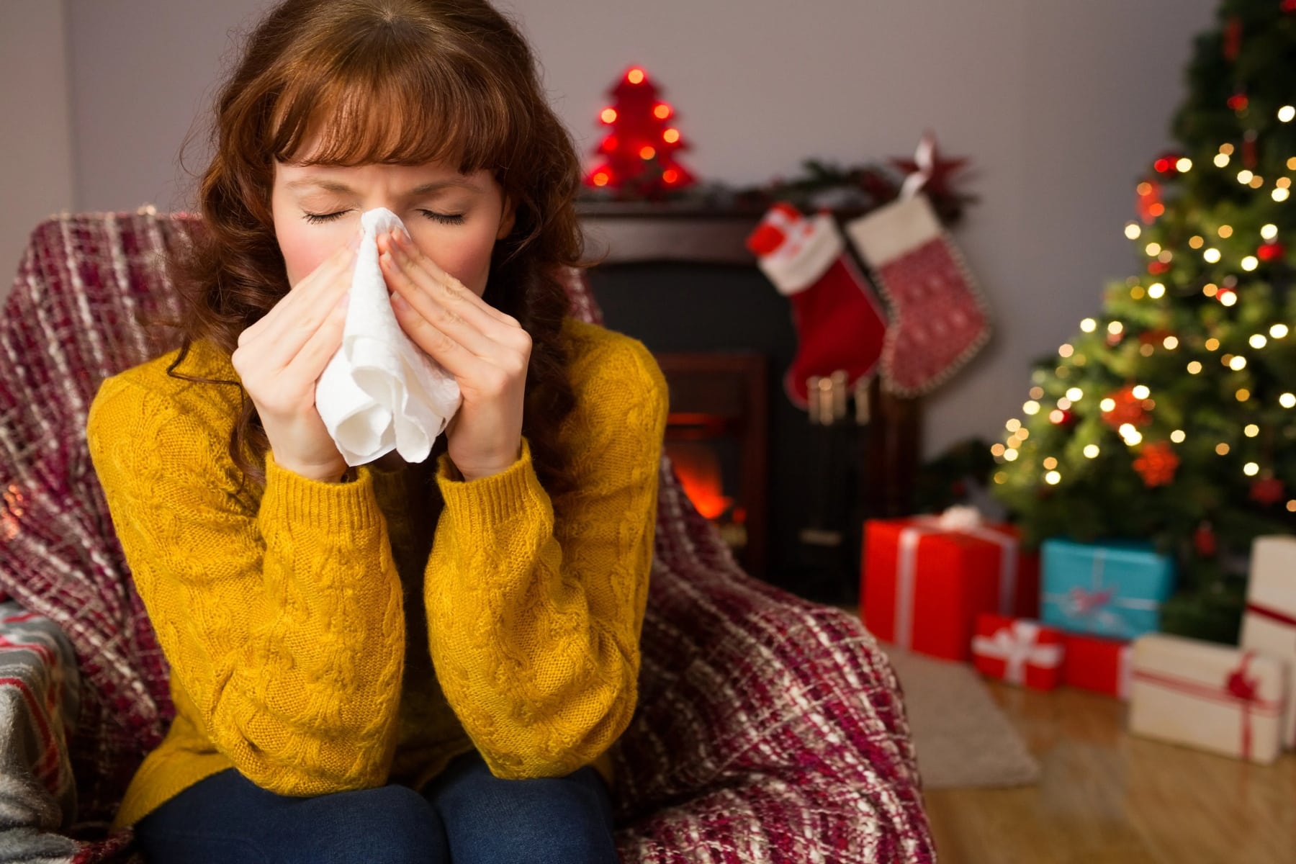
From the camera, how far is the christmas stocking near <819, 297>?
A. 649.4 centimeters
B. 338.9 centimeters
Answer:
B.
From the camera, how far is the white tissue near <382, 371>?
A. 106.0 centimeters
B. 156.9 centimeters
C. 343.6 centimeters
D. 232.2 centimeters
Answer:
B.
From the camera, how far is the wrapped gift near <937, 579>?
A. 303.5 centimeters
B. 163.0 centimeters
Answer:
A.
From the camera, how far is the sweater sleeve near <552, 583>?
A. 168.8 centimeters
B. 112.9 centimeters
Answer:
A.
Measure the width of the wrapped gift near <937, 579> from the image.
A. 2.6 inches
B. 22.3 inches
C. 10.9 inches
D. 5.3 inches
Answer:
C.
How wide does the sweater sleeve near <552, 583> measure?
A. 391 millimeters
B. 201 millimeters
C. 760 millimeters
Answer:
B.
